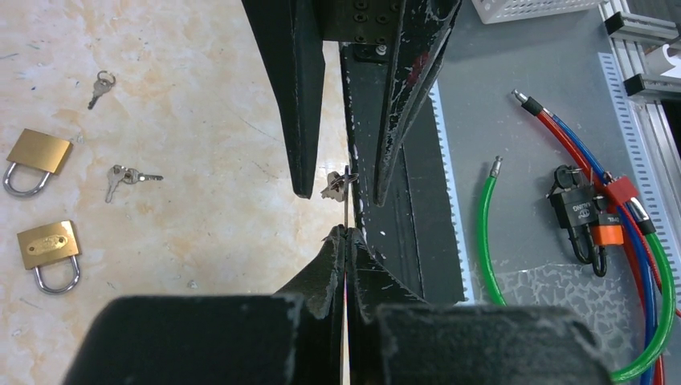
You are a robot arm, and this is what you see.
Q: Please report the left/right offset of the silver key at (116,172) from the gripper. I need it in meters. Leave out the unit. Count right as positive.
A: -0.214
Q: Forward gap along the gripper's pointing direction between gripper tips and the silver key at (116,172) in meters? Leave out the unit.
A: 0.140
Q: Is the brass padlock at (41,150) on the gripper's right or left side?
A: left
